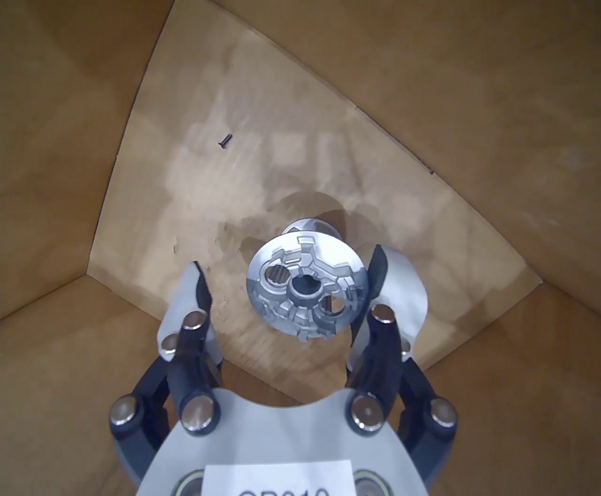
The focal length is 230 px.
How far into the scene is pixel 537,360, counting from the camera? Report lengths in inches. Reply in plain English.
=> 4.8 inches from the camera.
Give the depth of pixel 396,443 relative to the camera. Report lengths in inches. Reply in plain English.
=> Maybe 2.2 inches.
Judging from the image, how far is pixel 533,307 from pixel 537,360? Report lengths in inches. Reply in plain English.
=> Estimated: 1.4 inches.
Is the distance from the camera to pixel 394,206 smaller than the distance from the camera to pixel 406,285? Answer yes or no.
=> no
